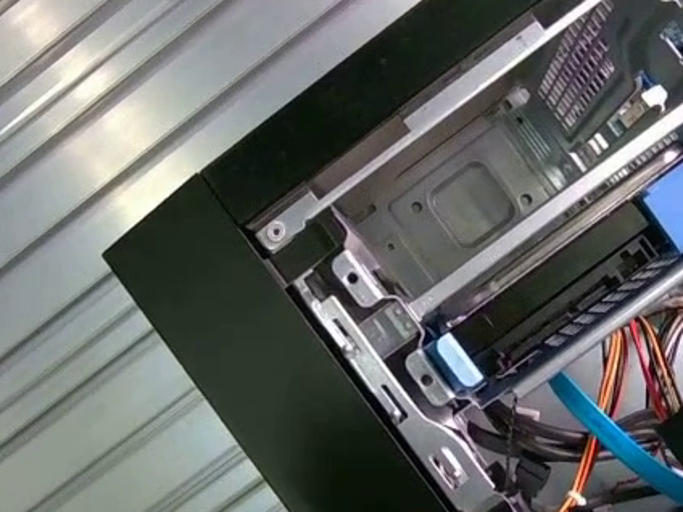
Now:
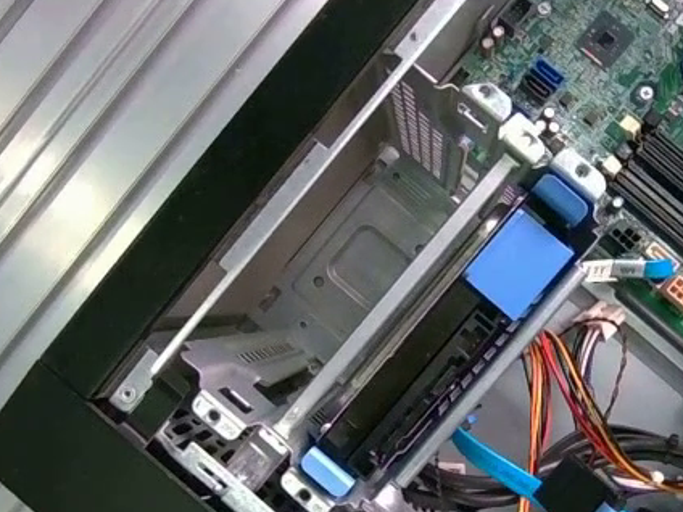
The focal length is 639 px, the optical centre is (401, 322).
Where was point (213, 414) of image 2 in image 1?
[351, 277]
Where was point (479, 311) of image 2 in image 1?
[644, 236]
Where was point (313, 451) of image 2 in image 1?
[447, 337]
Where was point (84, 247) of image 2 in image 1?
[187, 119]
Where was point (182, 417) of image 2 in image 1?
[317, 274]
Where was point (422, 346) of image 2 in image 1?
[578, 259]
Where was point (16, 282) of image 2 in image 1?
[110, 139]
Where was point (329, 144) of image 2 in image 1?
[544, 26]
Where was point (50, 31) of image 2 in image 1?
out of view
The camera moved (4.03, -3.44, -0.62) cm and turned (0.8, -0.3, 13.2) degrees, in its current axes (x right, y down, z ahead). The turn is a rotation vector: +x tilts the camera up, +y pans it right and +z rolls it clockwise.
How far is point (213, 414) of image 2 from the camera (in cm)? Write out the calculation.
In image 1: (351, 277)
Lens distortion: small
Without the rotation = (351, 277) rotated by (-0.8, 0.3, -13.2) degrees = (346, 298)
Shift in x = 346 - 213 = 133 px
Pixels from centre = 346 - 401 = -55 px
Depth = (focal length × move right - pixels from centre × move ahead) / shift = (639 × 4.03 - (-55) × (-0.62)) / 133 = (2575.17 - 34.1) / 133 = 2541.07 / 133 = 19.1 cm
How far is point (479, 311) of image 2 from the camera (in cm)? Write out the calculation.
In image 1: (644, 236)
Lens distortion: small
Without the rotation = (644, 236) rotated by (-0.8, 0.3, -13.2) degrees = (622, 191)
Shift in x = 622 - 479 = 143 px
Pixels from centre = 622 - 401 = 221 px
Depth = (focal length × move right - pixels from centre × move ahead) / shift = (639 × 4.03 - 221 × (-0.62)) / 143 = (2575.17 - (-137.02)) / 143 = 2712.19 / 143 = 19.0 cm
